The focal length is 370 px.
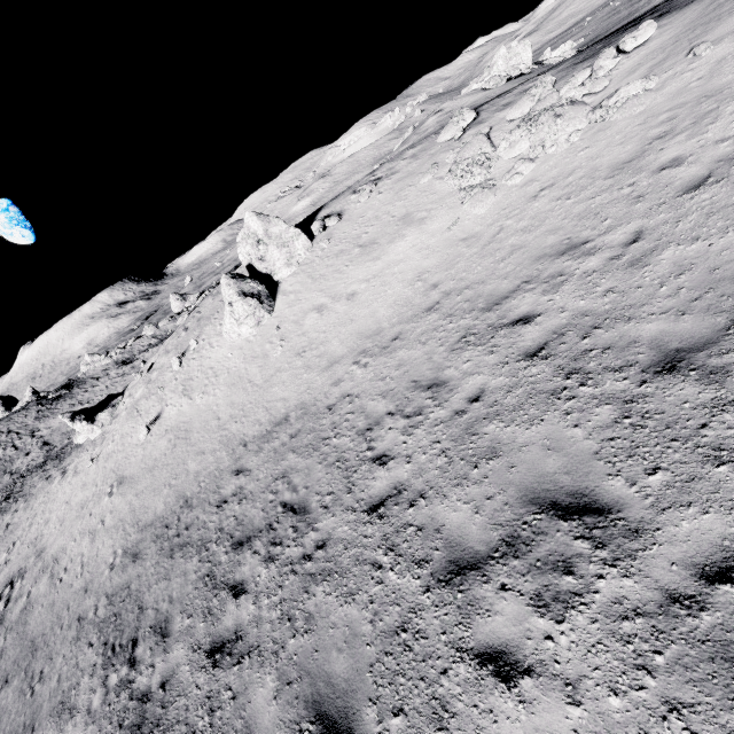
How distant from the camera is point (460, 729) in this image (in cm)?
392

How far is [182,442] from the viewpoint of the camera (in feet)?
49.3

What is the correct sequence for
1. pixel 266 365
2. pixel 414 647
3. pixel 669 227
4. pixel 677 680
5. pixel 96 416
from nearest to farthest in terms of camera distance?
pixel 677 680, pixel 414 647, pixel 669 227, pixel 266 365, pixel 96 416

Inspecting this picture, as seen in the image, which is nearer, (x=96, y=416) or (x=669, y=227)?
(x=669, y=227)

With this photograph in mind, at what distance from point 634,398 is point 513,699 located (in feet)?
12.7

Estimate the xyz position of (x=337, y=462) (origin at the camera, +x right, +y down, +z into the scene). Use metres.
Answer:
(-0.70, 2.28, 8.73)

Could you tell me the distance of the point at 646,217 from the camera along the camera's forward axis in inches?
278

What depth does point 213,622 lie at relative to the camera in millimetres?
7602

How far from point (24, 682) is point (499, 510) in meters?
14.0

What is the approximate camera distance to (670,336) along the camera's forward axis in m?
5.25

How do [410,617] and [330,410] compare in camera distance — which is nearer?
[410,617]

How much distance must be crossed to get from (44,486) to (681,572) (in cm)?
3414

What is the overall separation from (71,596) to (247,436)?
7.58 metres

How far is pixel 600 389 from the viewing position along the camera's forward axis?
545 centimetres

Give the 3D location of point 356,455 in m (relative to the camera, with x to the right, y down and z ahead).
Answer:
(-0.25, 2.04, 8.44)

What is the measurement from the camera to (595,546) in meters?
4.18

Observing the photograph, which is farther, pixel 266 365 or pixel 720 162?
pixel 266 365

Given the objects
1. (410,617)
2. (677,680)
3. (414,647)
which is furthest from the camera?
(410,617)

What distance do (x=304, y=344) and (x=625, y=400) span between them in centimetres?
1112

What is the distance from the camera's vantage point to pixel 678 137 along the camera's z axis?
7734 mm

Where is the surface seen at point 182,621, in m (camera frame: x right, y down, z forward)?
(-4.09, 5.65, 8.16)

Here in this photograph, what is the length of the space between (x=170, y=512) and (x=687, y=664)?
43.2 feet

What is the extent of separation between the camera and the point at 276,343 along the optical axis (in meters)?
15.7
